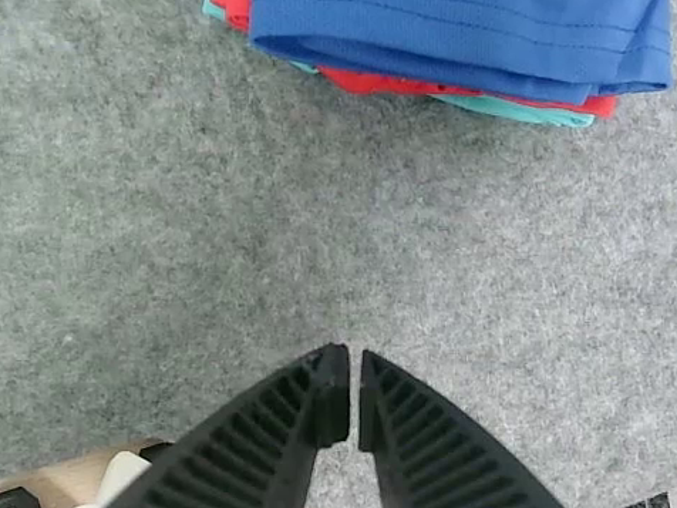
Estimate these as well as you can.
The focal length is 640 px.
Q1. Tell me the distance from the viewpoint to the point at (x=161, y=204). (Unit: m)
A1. 0.237 m.

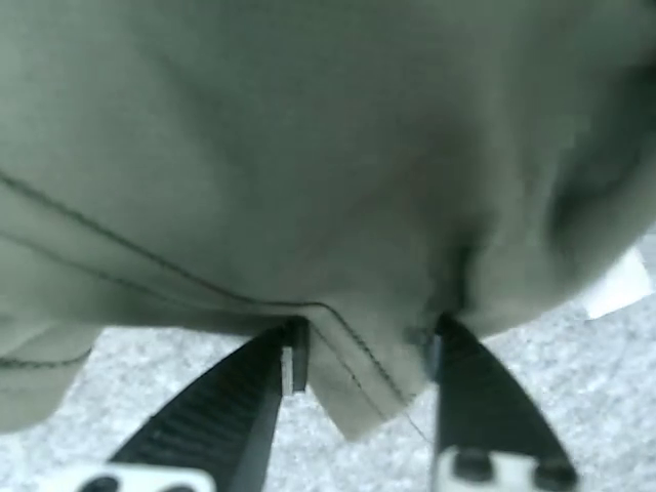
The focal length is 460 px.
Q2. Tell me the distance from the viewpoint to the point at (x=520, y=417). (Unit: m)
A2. 0.086 m.

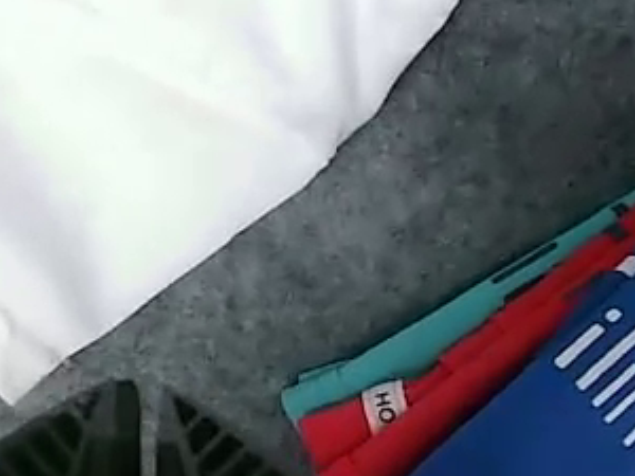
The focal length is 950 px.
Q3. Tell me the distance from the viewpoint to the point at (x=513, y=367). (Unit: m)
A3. 0.229 m.

